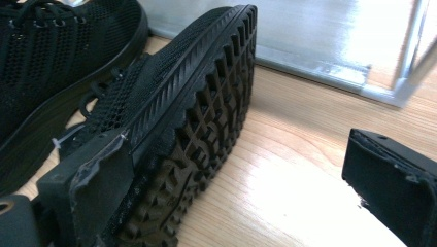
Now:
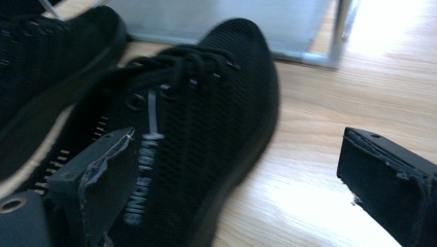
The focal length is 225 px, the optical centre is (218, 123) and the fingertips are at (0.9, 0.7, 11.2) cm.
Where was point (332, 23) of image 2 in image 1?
[400, 49]
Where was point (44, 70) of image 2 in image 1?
[54, 70]
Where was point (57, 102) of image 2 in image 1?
[67, 107]
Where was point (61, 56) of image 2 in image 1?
[74, 52]
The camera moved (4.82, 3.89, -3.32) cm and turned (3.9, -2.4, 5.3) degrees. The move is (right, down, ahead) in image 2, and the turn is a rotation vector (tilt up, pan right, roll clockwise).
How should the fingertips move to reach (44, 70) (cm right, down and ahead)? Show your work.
In image 1: (54, 70)
Lens distortion: small
Corrected for the turn = (54, 70) rotated by (-3.9, 2.4, -5.3) degrees = (66, 101)
Shift in y = 101 - 70 = 31 px
Pixels from centre = 101 - 123 = -22 px
Depth = (focal length × move down - pixels from centre × move ahead) / shift = (225 × 3.89 - (-22) × (-3.32)) / 31 = (875.25 - 73.04) / 31 = 802.21 / 31 = 25.9 cm
Right of the camera ≈ -20.2 cm
Down from the camera ≈ -6.2 cm
From the fingertips = (right, down, depth) - fingertips = (-20.2, -6.2, 25.9) - (0.9, 0.7, 11.2) = (-21.1, -6.9, 14.7) cm
If I closed now, would that point be between the fingertips? no
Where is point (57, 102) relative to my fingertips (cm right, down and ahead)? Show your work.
In image 1: (67, 107)
Lens distortion: small
Corrected for the turn = (67, 107) rotated by (-3.9, 2.4, -5.3) degrees = (80, 136)
Shift in y = 136 - 102 = 34 px
Pixels from centre = 136 - 123 = 13 px
Depth = (focal length × move down - pixels from centre × move ahead) / shift = (225 × 3.89 - 13 × (-3.32)) / 34 = (875.25 - (-43.16)) / 34 = 918.41 / 34 = 27.0 cm
Right of the camera ≈ -19.5 cm
Down from the camera ≈ -2.5 cm
From the fingertips = (right, down, depth) - fingertips = (-19.5, -2.5, 27.0) - (0.9, 0.7, 11.2) = (-20.4, -3.2, 15.8) cm
If I closed now, would that point be between the fingertips? no
